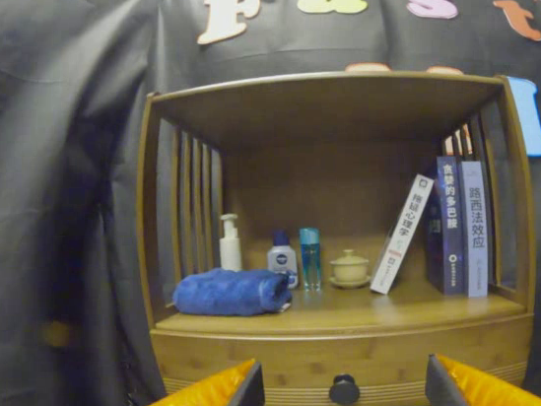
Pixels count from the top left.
Measured in 3D, the distance from the wooden cabinet at (337, 305) to the spot at pixel (461, 154) is 0.434 m.
distance from the white book at (403, 234) to the spot at pixel (263, 68) is roughly 0.703 m
The estimated depth of the small pale lidded cup at (349, 267) from the camera is 0.606 m.
